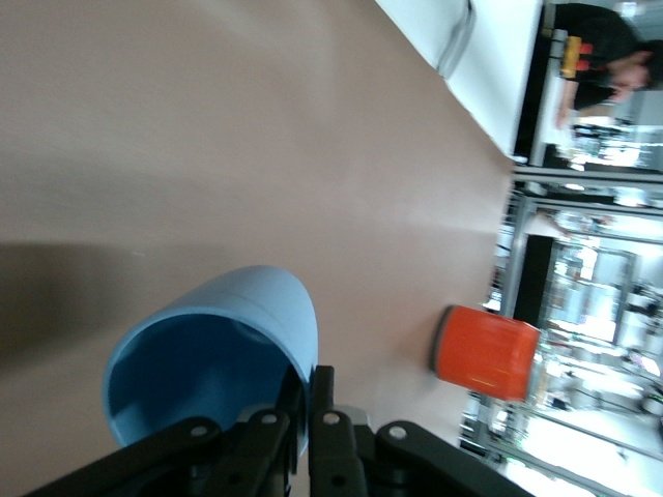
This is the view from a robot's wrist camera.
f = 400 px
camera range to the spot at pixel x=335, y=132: 44.9 cm
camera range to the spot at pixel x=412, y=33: 56.1 cm
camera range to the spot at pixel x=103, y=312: 26.5 cm
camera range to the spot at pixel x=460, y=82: 75.1 cm
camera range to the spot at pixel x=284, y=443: 11.3 cm
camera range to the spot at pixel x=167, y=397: 18.8 cm
